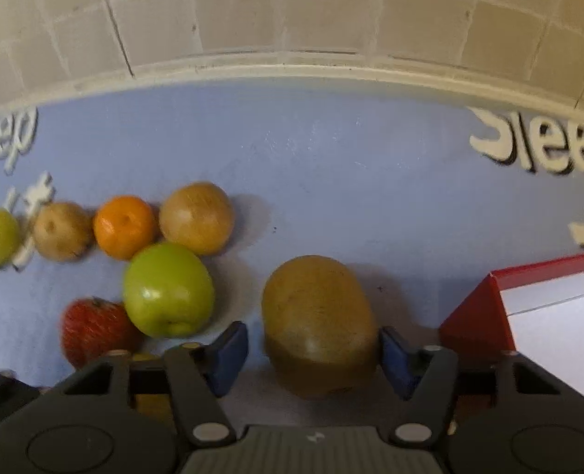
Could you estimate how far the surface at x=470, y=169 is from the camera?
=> 0.221 metres
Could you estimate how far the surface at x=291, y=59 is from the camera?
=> 0.267 metres
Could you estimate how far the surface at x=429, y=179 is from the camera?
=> 0.219 metres
